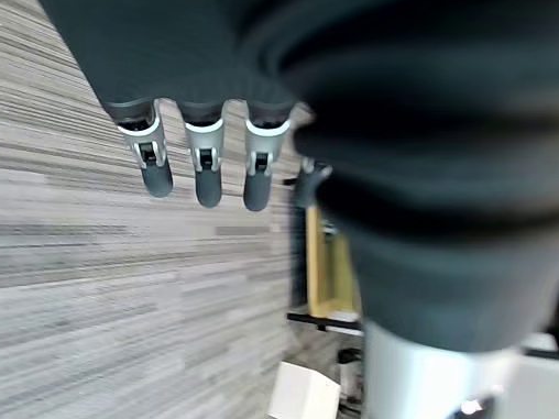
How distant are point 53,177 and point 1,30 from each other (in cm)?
23.1

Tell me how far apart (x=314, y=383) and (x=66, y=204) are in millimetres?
954

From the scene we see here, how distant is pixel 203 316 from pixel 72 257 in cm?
37.0

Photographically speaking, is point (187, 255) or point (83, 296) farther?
point (187, 255)

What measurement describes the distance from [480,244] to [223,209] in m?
0.909

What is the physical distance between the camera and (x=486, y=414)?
0.089m

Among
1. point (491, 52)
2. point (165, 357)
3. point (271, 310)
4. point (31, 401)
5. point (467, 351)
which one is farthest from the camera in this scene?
point (271, 310)

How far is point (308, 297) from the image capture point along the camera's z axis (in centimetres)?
129.8

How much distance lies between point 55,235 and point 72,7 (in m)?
0.649

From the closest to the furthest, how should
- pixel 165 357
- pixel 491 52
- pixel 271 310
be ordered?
pixel 491 52 < pixel 165 357 < pixel 271 310

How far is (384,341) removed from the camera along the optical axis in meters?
0.079

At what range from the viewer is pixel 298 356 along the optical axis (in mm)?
1230

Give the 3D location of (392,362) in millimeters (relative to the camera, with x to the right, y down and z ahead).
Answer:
(27, 37, 80)

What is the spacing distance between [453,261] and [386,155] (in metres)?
0.021

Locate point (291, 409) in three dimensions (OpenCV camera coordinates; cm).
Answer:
(4.0, 69.4, 111.4)

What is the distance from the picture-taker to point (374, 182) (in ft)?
0.204

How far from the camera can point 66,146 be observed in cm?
61.1

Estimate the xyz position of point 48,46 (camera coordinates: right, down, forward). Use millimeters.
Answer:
(-391, -274, 592)

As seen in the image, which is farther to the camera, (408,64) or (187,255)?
(187,255)

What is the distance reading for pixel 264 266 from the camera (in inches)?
42.29

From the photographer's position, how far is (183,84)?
8.1cm

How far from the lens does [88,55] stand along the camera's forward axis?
0.247 ft
